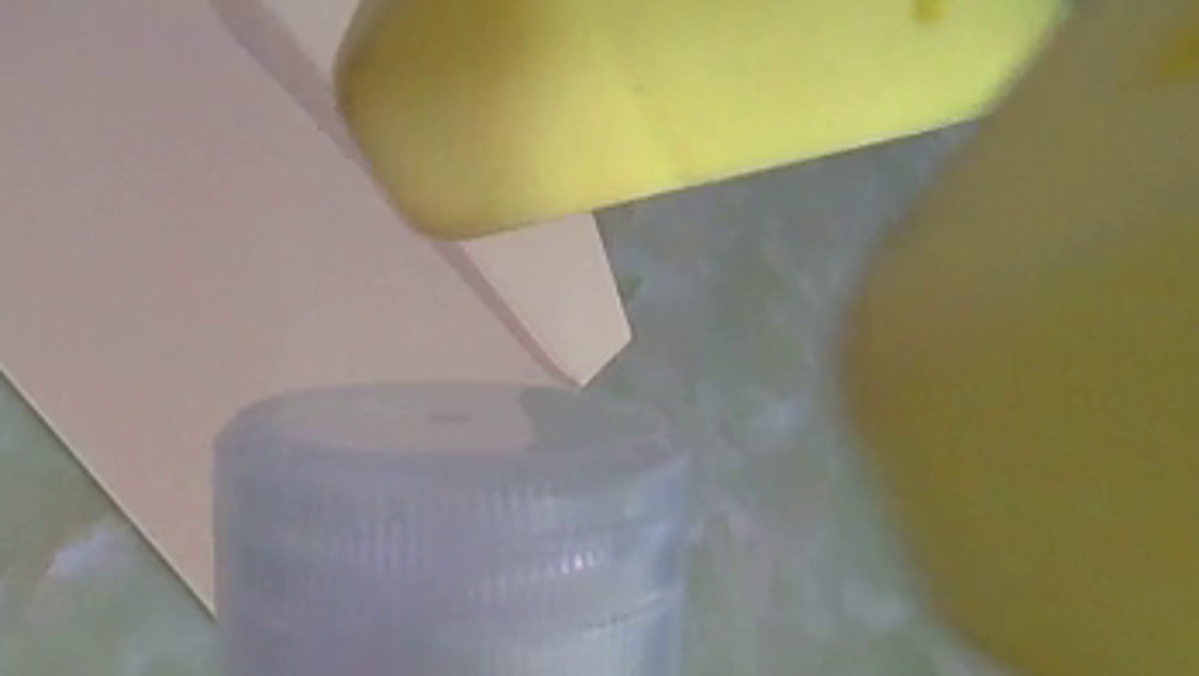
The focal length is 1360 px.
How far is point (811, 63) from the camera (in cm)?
10.5
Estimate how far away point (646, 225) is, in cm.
35.0
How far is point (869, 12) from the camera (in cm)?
10.4
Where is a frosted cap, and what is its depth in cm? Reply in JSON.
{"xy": [446, 553], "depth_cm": 6.1}
